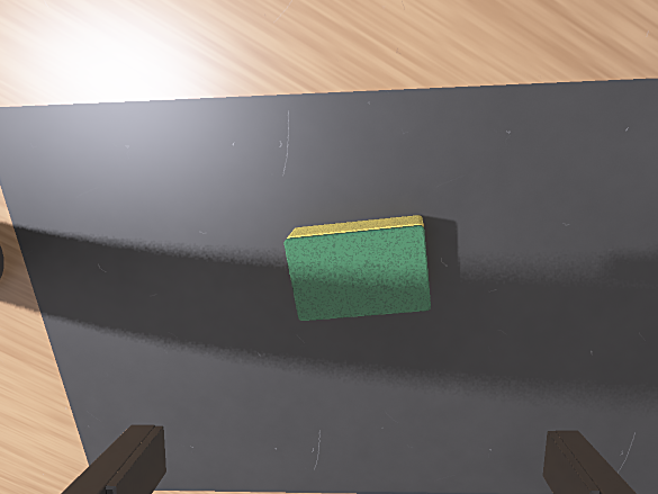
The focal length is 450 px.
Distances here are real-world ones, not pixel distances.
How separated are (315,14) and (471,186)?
17.0 cm

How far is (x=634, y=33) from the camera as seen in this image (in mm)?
295

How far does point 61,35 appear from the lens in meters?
0.359

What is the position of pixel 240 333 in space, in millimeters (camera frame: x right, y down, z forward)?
(-80, 79, 418)

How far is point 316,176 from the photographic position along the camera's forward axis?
361 millimetres

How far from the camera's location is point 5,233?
42.0 cm

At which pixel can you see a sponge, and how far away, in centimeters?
(359, 268), 34.2 centimeters

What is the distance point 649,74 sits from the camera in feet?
0.988

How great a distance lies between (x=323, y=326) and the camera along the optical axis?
1.322ft

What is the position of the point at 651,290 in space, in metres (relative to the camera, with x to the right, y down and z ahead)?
(0.268, 0.036, 0.347)

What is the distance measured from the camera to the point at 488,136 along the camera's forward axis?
1.085ft

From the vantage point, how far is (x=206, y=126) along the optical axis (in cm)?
36.2

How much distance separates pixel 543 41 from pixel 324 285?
0.238m
